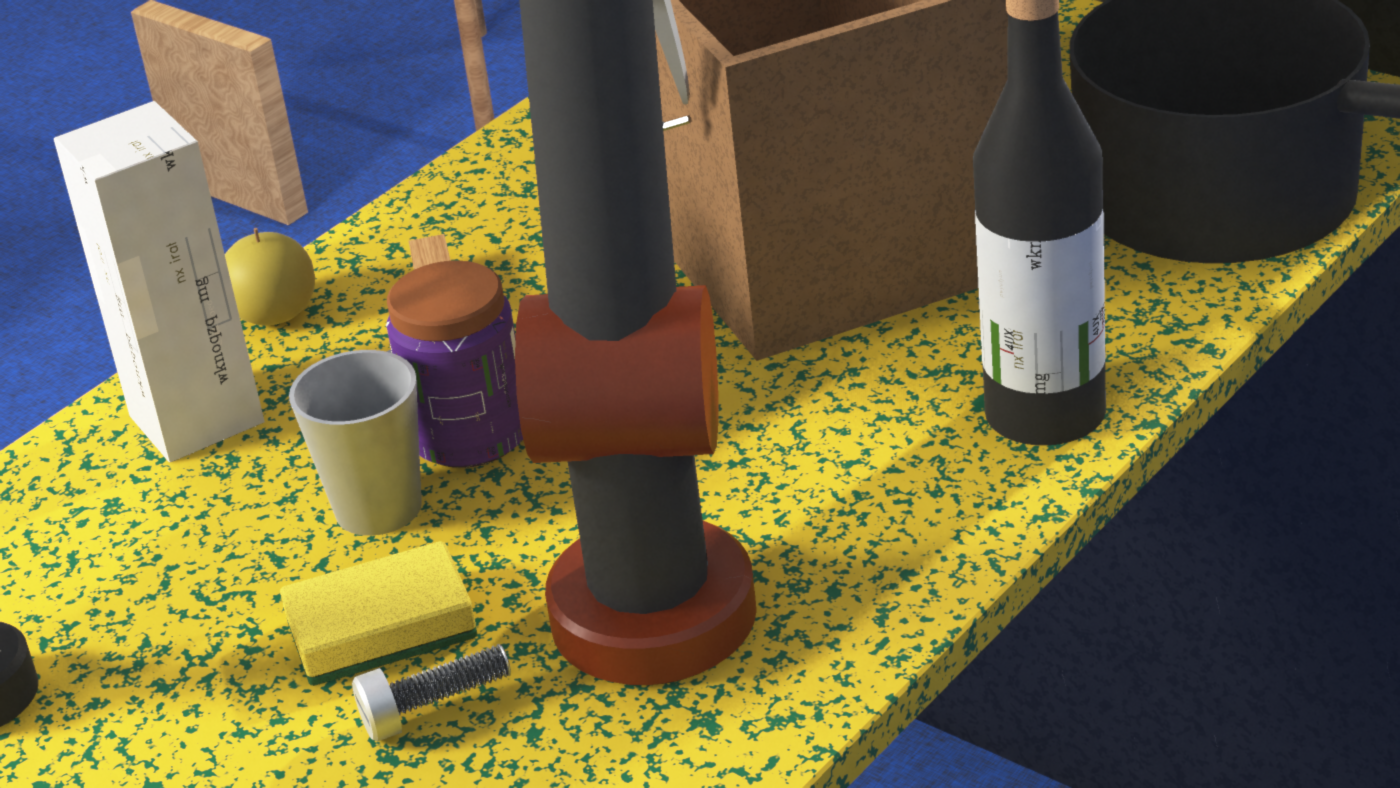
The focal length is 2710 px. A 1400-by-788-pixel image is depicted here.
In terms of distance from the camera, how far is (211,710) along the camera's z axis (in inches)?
61.17

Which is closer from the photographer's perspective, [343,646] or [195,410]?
[343,646]

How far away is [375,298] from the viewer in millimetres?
1892

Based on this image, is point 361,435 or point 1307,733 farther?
point 1307,733

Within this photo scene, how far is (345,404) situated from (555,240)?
0.991ft

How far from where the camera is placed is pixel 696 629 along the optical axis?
1518mm

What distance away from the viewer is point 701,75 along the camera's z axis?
5.597 feet

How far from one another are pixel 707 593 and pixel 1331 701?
101.9cm

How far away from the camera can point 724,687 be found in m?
1.53

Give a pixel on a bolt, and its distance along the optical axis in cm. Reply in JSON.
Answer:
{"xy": [422, 689], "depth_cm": 151.2}

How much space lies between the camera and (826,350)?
1786 mm

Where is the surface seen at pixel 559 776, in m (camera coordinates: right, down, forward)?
(-0.077, 0.209, 1.480)

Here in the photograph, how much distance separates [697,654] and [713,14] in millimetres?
623

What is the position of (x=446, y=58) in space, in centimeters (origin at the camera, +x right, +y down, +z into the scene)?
(-37.9, -50.1, 404.8)

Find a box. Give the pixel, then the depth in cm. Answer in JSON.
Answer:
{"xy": [161, 278], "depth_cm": 168.8}

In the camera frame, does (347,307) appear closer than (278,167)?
Yes

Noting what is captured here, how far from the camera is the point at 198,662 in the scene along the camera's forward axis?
1.59m

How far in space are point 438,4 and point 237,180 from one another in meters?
0.62

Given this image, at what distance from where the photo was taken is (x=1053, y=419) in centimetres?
166.7
